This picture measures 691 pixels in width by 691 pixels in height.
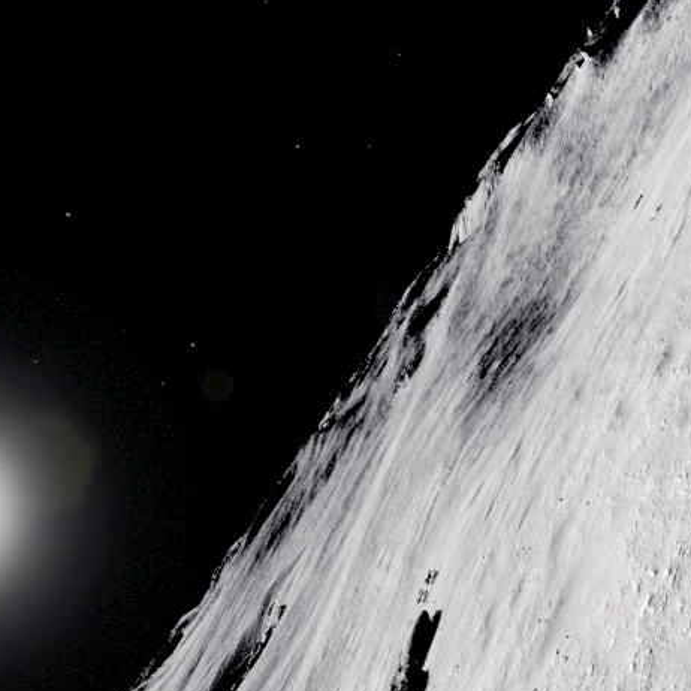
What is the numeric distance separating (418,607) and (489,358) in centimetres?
2595

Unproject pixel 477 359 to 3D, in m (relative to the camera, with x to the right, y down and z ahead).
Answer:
(12.23, 1.39, 46.82)

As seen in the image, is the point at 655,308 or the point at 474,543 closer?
the point at 655,308

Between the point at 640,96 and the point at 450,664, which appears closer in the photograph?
the point at 450,664

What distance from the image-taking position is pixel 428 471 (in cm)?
3278

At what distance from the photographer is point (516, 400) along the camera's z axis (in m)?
22.0

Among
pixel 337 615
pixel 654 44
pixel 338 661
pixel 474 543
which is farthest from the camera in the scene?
pixel 654 44

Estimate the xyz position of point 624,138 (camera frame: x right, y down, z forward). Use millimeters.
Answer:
(28824, -21641, 54108)

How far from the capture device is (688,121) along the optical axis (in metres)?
23.9

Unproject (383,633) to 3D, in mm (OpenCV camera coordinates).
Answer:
(1778, 14145, 23608)

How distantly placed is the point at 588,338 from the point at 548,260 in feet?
129

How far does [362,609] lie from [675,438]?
30693 millimetres

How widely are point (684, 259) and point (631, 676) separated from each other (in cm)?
773

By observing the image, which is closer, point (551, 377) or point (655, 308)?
point (655, 308)

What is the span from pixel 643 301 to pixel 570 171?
68.9m

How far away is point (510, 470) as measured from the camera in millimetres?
14107

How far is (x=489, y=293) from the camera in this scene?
79829 mm

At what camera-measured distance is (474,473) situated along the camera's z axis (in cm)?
2008

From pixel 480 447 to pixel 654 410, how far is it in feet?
54.2

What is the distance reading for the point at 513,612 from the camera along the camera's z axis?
7.56 metres

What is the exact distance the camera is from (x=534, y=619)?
21.6 ft

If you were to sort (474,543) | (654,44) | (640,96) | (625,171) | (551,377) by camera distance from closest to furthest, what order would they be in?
1. (474,543)
2. (551,377)
3. (625,171)
4. (640,96)
5. (654,44)

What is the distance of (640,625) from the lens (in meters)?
4.27
